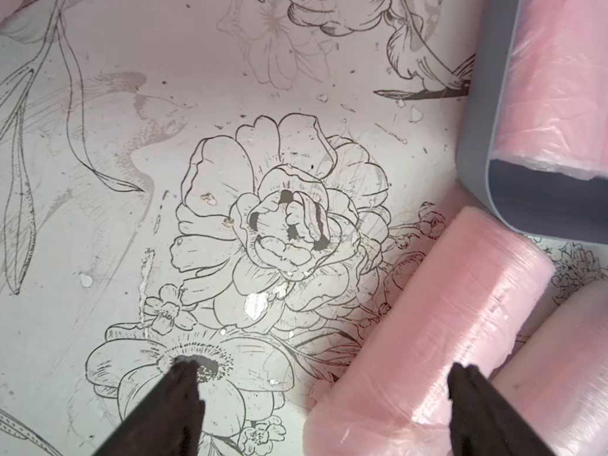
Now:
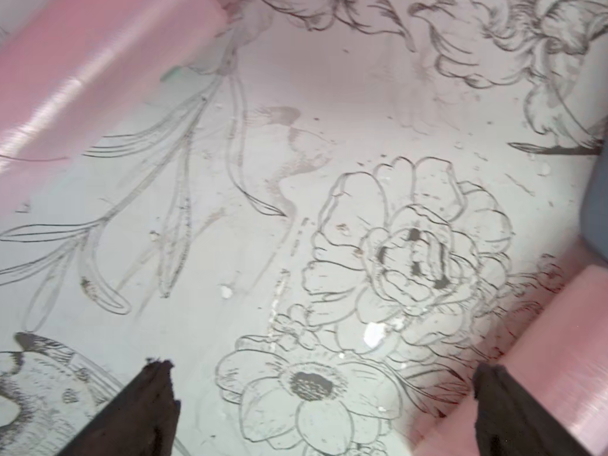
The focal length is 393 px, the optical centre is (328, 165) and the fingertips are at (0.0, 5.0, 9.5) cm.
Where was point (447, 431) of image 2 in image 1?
[336, 394]
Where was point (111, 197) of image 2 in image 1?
out of view
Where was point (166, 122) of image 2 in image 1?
out of view
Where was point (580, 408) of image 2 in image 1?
[449, 349]
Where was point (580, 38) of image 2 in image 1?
out of view
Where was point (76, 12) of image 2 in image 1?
out of view
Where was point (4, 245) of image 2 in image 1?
out of view
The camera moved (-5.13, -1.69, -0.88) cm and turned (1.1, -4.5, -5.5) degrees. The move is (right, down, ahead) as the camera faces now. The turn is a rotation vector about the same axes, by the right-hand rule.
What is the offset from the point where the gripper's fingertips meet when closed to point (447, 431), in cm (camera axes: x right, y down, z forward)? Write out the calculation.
Match in image 1: (336, 394)
Lens distortion: small
Corrected for the turn = (336, 394) rotated by (-1.1, 4.5, 5.5) degrees = (344, 406)
Disparity in x = 344 - 447 = -103 px
Pixels from centre = 344 - 328 = 16 px
Depth = (focal length * move right - pixels from centre * move ahead) / disparity = (393 * (-5.13) - 16 * (-0.88)) / (-103) = (-2016.09 - (-14.08)) / (-103) = -2002.01 / (-103) = 19.4 cm
Right of the camera: about 5.9 cm
Down from the camera: about 12.3 cm
From the fingertips = (right, down, depth) - fingertips = (5.9, 12.3, 19.4) - (0.0, 5.0, 9.5) = (5.9, 7.3, 9.9) cm
If I closed now, would that point be between the fingertips? no
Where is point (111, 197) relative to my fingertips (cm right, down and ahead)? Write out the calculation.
Match in image 1: out of view, so can't triangulate
Depth: about 19.2 cm
Right of the camera = (x - centre x) * depth / focal length = (111 - 328) * 19.2 / 393 = -10.6 cm
Down from the camera = (y - centre y) * depth / focal length = (197 - 165) * 19.2 / 393 = 1.6 cm
From the fingertips = (right, down, depth) - fingertips = (-10.6, 1.6, 19.2) - (0.0, 5.0, 9.5) = (-10.6, -3.4, 9.7) cm
If I closed now, would that point be between the fingertips? no
